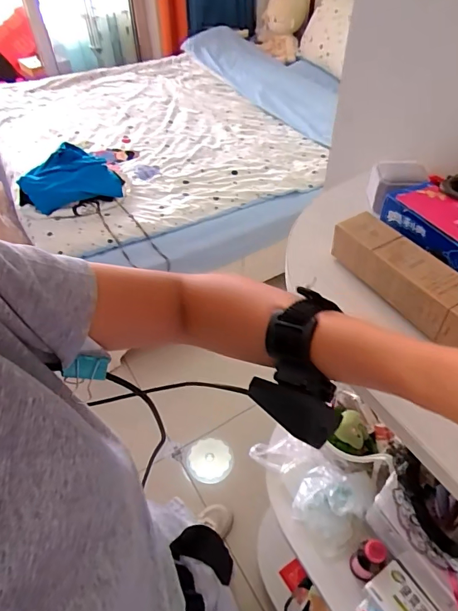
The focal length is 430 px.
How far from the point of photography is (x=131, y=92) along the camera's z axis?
2.41 metres

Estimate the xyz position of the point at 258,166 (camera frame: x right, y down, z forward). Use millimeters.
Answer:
(123, -586, 1802)

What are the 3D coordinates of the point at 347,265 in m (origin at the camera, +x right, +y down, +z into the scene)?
(0.117, -0.039, 0.423)

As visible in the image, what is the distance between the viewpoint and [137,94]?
2.38 meters

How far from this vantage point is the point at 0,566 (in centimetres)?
18.9

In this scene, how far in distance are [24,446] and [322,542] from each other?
637mm

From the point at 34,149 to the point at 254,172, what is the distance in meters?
1.03

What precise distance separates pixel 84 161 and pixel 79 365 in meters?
1.44

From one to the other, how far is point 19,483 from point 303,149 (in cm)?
189.3

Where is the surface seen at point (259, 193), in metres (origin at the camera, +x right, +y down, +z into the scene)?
(0.118, -0.435, 1.665)

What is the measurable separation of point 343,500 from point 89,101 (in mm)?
2351

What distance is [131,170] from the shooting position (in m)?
1.79

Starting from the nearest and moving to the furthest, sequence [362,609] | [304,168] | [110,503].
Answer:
[110,503] → [362,609] → [304,168]

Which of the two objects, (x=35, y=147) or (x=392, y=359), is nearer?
(x=392, y=359)

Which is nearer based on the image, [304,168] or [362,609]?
[362,609]

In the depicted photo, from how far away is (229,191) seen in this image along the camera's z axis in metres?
1.65

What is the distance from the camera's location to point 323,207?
1.703ft

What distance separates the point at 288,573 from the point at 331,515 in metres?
0.53

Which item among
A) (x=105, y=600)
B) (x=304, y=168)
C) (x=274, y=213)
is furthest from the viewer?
(x=304, y=168)

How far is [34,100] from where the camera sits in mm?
2314

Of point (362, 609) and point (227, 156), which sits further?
point (227, 156)

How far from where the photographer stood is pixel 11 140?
6.466 feet

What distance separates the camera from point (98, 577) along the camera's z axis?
23.0 centimetres
